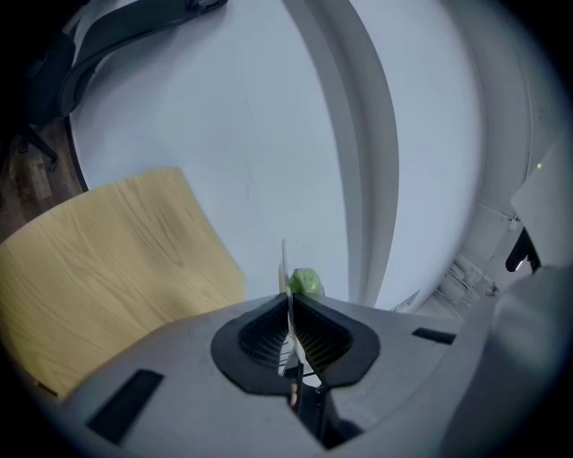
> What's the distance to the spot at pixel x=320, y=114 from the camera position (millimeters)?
408
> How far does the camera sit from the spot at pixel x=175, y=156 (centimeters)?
37.4
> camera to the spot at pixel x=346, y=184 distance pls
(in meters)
0.566
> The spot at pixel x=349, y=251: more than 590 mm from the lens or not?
Yep.
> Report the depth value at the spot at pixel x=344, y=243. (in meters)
0.735
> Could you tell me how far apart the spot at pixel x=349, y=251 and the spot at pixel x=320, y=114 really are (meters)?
0.720
